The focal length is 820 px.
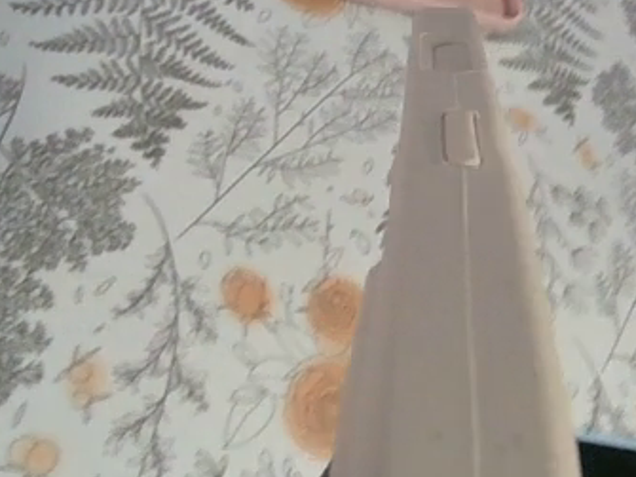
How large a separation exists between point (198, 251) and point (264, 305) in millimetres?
33

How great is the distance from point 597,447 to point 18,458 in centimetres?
22.5

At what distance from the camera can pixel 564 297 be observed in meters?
0.390

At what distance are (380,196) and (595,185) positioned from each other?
13.2 centimetres

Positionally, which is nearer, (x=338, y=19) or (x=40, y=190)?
(x=40, y=190)

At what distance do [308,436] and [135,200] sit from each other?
0.113 meters

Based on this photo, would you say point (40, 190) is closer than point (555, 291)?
Yes

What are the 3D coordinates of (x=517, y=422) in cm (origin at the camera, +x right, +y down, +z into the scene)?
(1.5, 1.4, 6.2)

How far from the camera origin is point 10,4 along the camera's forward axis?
1.152 feet

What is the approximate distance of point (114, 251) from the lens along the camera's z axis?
12.73 inches

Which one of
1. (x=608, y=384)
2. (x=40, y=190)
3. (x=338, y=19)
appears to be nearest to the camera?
(x=40, y=190)

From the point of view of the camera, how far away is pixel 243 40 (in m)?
0.386

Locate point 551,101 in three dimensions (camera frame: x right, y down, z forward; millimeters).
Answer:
(131, -76, 444)

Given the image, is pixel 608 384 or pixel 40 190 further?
pixel 608 384

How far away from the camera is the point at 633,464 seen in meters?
0.351

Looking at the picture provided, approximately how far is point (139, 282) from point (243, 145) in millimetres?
78

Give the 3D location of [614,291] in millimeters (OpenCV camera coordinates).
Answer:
(150, 27, 403)

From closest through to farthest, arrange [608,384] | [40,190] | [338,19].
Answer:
[40,190] → [608,384] → [338,19]

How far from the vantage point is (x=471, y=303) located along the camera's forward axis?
7.0 cm

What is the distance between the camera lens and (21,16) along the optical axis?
1.151 feet

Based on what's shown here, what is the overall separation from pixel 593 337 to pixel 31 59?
0.277m

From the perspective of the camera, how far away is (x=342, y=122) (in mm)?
386

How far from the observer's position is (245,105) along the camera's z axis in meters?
0.371
